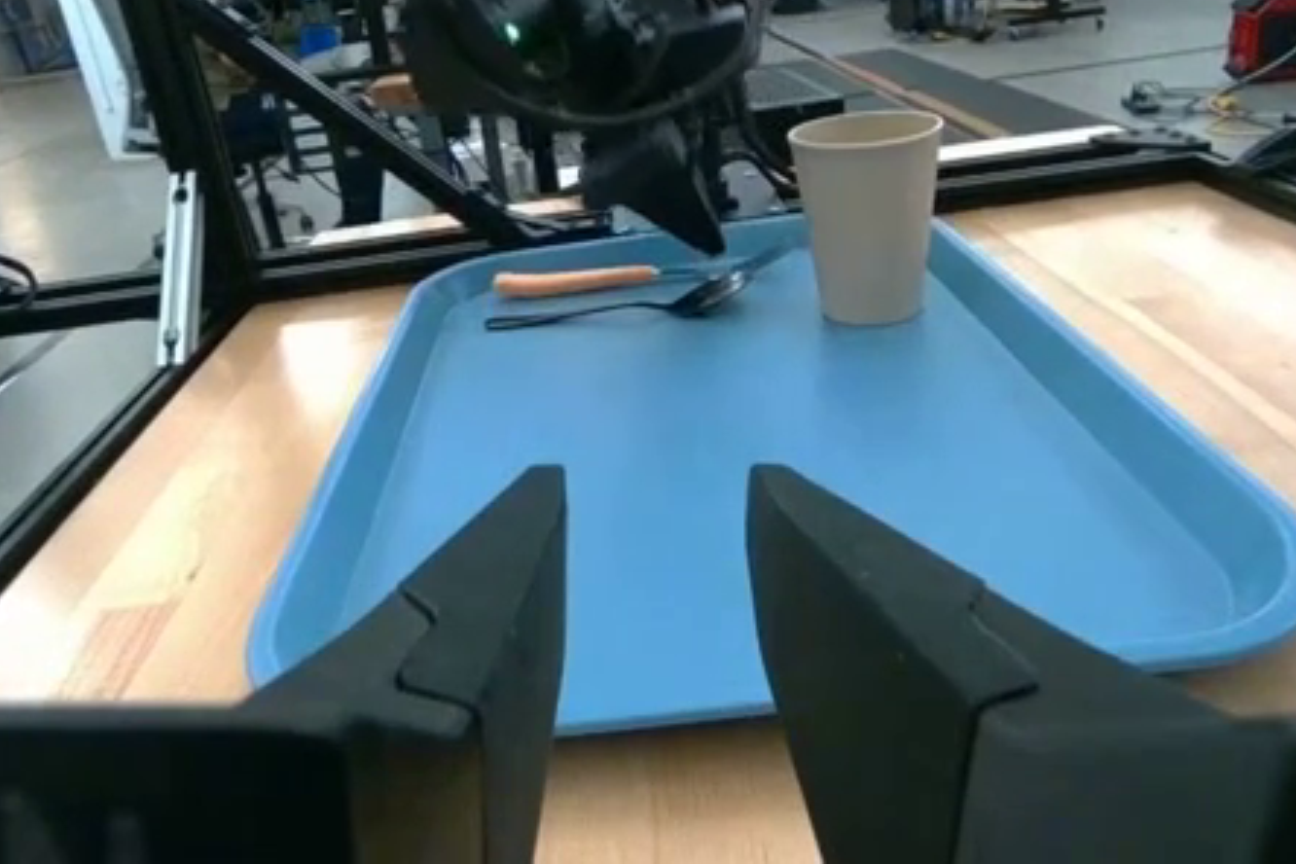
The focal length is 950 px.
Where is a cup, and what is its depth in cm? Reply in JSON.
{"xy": [862, 150], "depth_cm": 47.7}
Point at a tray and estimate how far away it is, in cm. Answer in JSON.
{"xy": [961, 415], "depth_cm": 42.2}
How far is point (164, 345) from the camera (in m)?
0.628
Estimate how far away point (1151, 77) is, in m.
3.463
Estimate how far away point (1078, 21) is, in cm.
448.8
